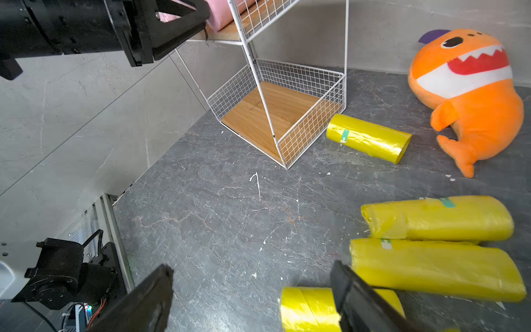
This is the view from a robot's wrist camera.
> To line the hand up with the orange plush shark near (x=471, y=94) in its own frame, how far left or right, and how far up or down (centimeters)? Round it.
right: 32; up: 5
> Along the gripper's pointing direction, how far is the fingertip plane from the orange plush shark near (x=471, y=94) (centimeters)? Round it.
23
